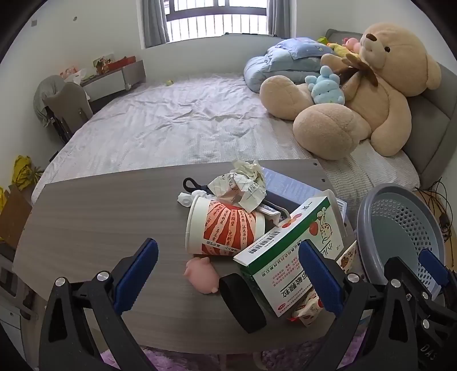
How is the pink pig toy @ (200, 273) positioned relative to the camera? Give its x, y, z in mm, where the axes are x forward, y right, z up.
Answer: (174, -30, -90)
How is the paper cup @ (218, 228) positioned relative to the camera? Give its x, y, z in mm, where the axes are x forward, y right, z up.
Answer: (174, -11, -38)
